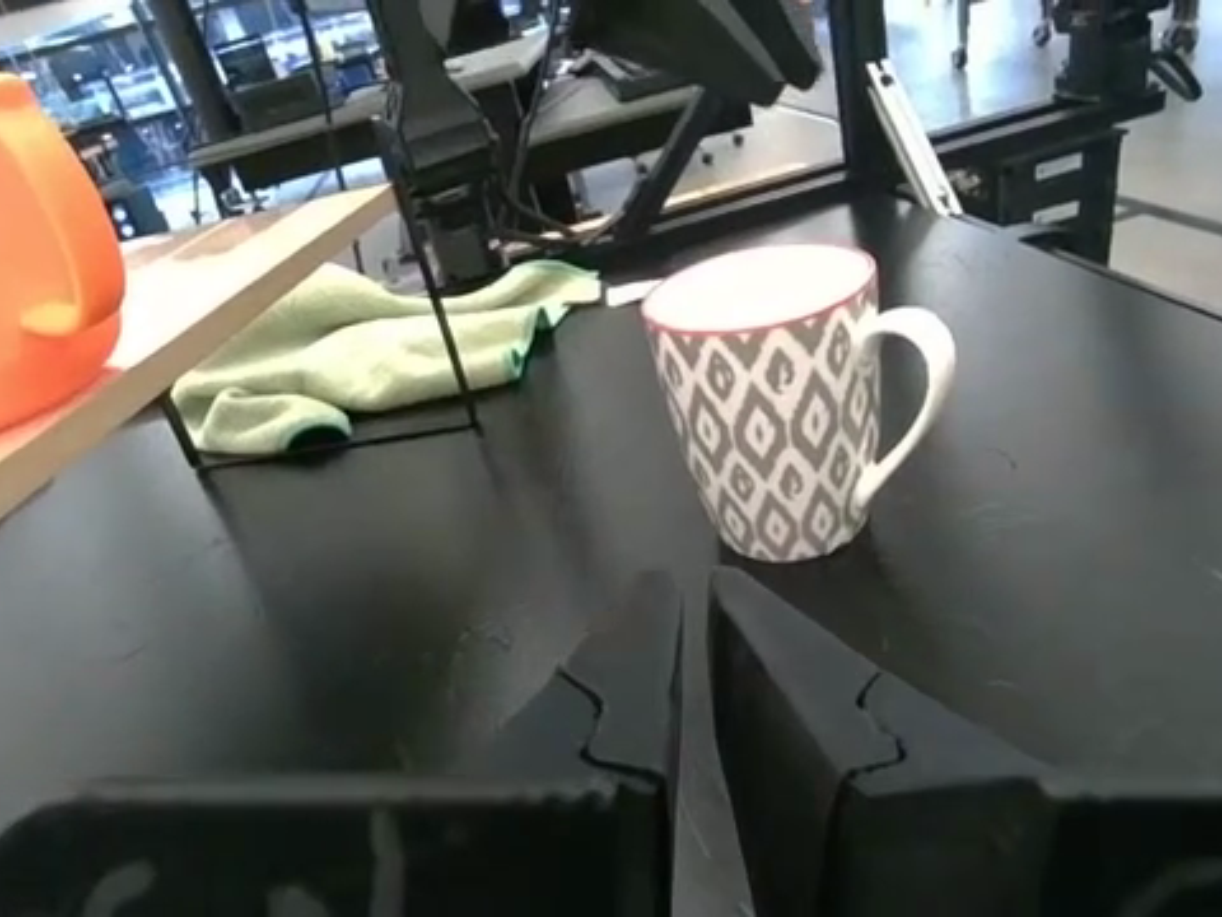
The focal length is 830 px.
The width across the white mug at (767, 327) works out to 0.10 m.
